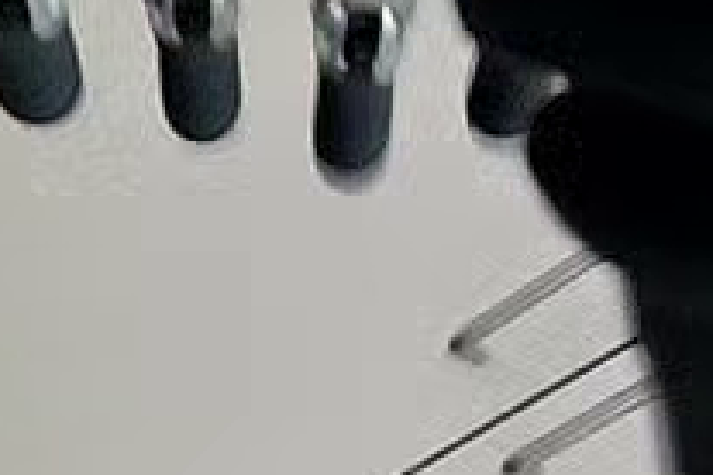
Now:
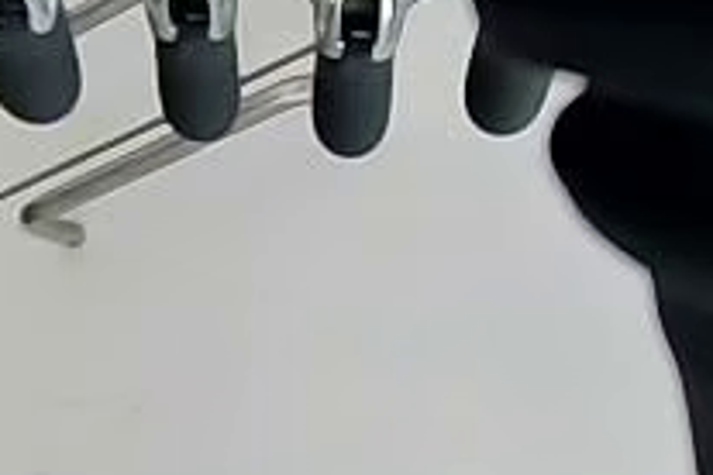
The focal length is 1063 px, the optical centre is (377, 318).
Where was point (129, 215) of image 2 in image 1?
[591, 460]
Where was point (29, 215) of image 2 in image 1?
[509, 467]
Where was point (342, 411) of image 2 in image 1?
out of view
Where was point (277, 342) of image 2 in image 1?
out of view
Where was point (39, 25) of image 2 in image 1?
on the gripper
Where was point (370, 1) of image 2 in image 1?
on the gripper
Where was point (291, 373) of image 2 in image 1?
out of view
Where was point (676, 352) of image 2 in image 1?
on the gripper
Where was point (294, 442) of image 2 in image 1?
out of view
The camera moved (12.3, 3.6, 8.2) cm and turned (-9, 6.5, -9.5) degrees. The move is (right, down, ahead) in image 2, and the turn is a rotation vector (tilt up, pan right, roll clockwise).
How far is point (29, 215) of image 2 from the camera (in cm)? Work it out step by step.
In image 1: (509, 467)
Lens distortion: small
With the camera's turn undone = (509, 467) rotated by (9, -6.5, 9.5) degrees = (375, 309)
Parallax in x = 375 - 29 = 346 px
Pixels from centre = 375 - 377 = -2 px
Depth = (focal length * move right - pixels from centre * move ahead) / parallax = (1063 * 12.3 - (-2) * 8.2) / 346 = (13074.9 - (-16.4)) / 346 = 13091.3 / 346 = 37.8 cm
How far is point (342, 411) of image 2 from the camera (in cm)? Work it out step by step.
In image 1: out of view, so can't triangulate
Estimated depth: about 35.0 cm
